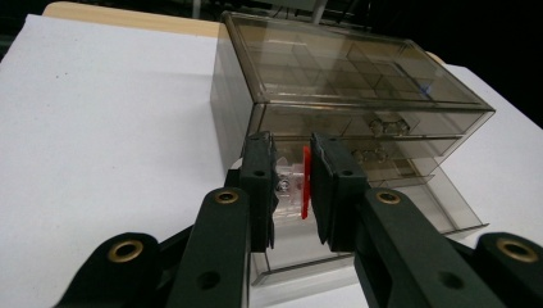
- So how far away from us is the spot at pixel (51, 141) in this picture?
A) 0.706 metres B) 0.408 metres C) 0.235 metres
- C) 0.235 metres
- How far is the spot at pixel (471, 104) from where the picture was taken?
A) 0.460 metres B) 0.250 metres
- B) 0.250 metres
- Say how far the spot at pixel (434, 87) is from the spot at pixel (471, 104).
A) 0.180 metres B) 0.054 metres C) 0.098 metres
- B) 0.054 metres
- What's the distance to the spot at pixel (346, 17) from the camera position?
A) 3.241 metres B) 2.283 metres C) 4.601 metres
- B) 2.283 metres
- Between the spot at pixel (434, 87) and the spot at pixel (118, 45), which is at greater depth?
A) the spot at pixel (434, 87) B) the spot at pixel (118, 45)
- B) the spot at pixel (118, 45)
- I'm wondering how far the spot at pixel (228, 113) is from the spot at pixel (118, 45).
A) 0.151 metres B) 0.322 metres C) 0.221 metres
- C) 0.221 metres
